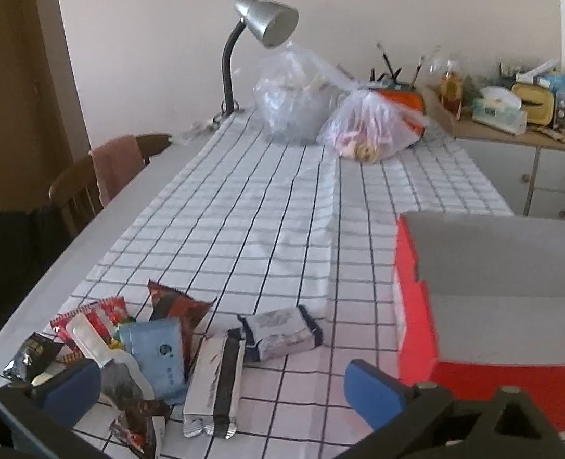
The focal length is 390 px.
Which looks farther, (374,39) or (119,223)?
(374,39)

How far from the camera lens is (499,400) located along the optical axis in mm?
75

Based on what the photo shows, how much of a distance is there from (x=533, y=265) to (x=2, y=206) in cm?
261.0

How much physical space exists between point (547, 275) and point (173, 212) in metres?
0.606

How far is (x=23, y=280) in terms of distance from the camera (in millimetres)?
754

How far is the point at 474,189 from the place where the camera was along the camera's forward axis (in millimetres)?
712

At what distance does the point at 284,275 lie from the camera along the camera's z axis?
50.1 centimetres

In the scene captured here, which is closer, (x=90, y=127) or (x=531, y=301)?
(x=531, y=301)

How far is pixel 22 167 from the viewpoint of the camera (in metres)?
2.200

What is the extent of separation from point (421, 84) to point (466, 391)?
1175 millimetres

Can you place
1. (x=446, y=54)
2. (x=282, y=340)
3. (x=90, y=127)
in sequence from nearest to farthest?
1. (x=282, y=340)
2. (x=446, y=54)
3. (x=90, y=127)

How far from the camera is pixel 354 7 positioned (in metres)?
1.122

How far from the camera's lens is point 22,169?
2.199 m

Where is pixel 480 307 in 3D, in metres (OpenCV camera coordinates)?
(0.244, 0.086, 0.421)

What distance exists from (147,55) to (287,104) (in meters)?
0.660

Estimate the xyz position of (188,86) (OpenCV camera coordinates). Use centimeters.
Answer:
(-31.7, -51.5, 128.9)

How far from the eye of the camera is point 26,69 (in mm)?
2174

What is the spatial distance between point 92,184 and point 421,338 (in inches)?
39.07

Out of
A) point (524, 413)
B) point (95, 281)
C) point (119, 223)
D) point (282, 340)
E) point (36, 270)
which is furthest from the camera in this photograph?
point (36, 270)

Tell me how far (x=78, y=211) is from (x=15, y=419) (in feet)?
3.324

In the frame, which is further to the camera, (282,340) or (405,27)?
(405,27)

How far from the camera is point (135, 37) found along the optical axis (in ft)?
3.946

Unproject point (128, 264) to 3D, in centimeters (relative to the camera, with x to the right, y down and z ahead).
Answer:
(-22.7, 4.9, 54.3)
